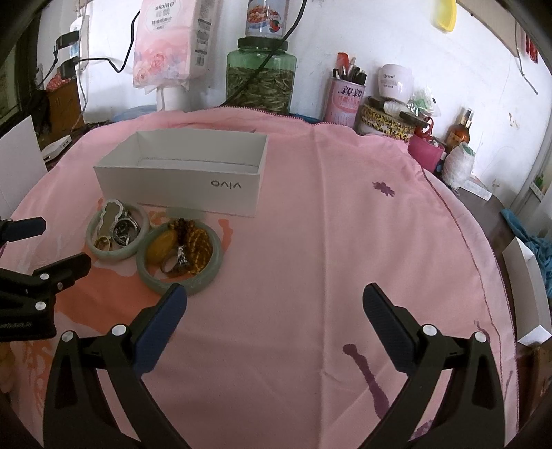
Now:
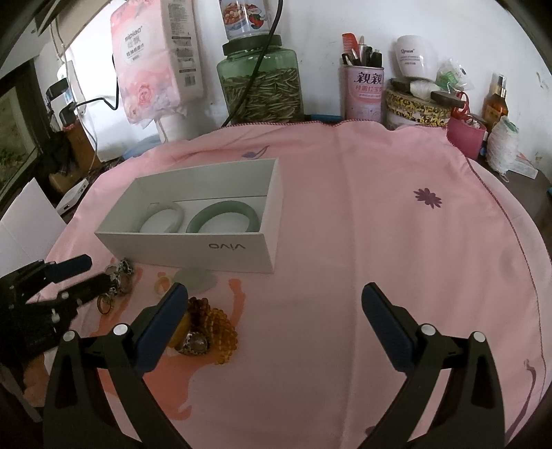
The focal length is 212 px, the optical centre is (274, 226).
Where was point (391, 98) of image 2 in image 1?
[365, 111]
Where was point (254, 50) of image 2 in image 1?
[264, 49]
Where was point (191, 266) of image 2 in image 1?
[184, 206]
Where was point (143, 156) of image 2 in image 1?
[137, 119]
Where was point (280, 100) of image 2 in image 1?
[274, 94]
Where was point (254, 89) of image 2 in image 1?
[255, 81]
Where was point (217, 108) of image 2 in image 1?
[213, 91]
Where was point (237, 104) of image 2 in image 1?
[237, 90]
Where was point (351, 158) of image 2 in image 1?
[323, 151]
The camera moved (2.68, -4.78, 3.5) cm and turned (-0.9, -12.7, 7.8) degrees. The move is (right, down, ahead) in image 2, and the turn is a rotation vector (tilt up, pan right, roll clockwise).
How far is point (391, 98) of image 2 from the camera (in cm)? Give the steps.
Same point in image 1: (365, 111)
Lens distortion: too large to triangulate
Depth ≈ 22.5 cm
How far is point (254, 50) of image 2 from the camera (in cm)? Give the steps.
Same point in image 1: (264, 49)
Lens distortion: too large to triangulate
Depth ≈ 20.2 cm
